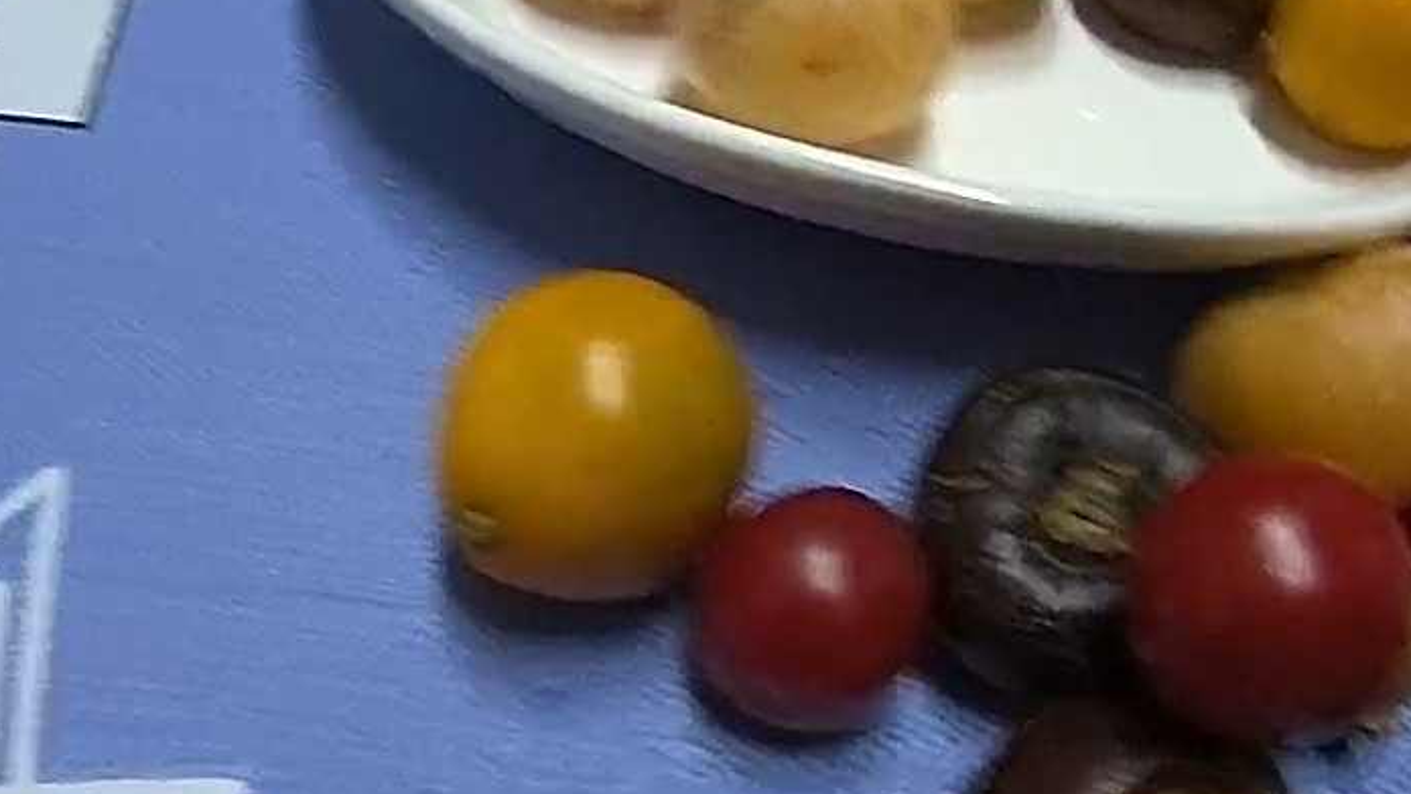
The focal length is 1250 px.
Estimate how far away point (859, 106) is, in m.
0.169
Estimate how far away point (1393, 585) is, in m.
0.118
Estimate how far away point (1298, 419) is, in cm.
14.7
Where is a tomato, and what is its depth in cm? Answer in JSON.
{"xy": [1269, 596], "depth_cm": 11.5}
